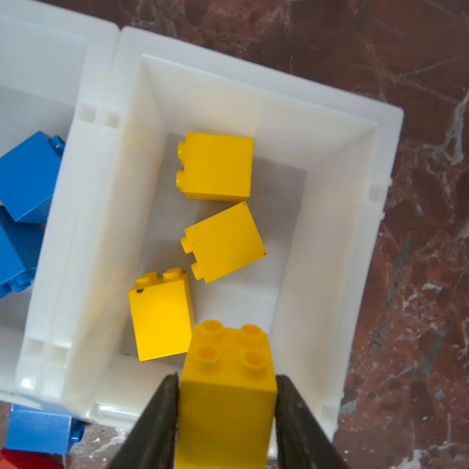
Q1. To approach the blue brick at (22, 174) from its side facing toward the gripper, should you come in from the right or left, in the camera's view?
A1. right

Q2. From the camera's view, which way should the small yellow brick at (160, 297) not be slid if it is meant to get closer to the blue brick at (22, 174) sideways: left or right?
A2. right

